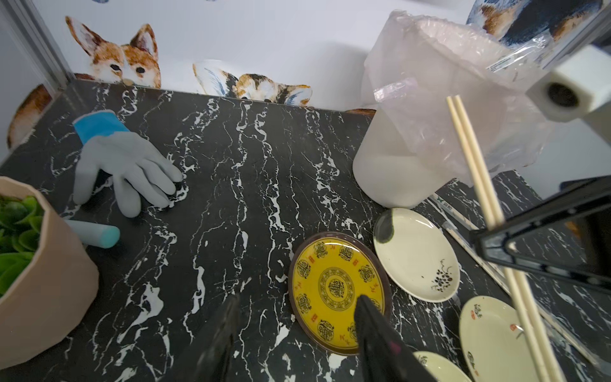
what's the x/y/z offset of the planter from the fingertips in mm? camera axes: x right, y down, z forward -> [-217, 43, 88]
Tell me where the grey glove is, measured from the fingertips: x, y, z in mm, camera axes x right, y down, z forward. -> [-279, -99, 238]
